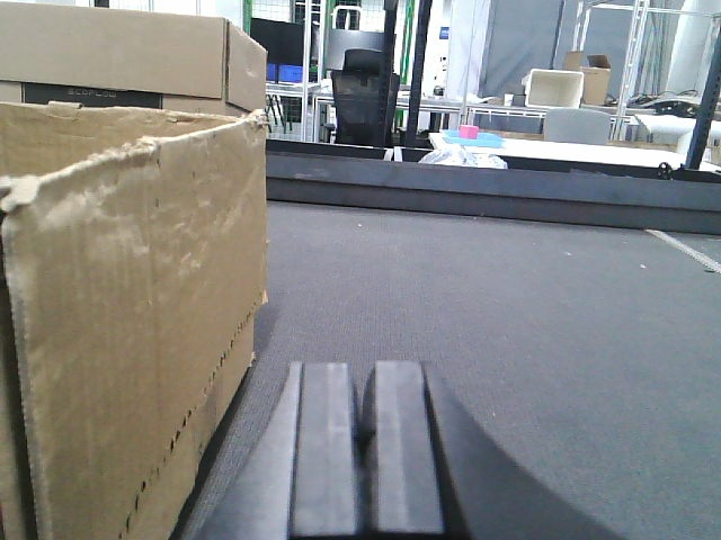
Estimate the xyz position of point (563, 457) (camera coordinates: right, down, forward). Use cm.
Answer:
(13.9, 14.0, 38.2)

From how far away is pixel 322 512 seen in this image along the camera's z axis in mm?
72

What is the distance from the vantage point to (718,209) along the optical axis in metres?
1.024

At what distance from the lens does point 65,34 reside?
0.897 m

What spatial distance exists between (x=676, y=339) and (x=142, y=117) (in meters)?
0.534

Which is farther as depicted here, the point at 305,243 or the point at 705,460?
the point at 305,243

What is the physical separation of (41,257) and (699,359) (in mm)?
559

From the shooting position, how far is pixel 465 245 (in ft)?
2.713

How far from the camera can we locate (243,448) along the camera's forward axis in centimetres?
37.3

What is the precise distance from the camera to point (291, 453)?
8.4cm

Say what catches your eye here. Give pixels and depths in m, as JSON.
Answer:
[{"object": "open-topped cardboard box", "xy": [125, 339], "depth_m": 0.204}]

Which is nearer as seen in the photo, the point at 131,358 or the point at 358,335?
the point at 131,358

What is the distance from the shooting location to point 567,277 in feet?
2.348

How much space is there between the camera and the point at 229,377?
14.99 inches

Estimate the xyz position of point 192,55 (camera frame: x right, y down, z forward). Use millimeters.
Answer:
(-279, -327, 932)

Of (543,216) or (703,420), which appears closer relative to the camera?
(703,420)

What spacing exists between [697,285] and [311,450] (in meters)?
0.765

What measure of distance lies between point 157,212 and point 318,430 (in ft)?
0.524
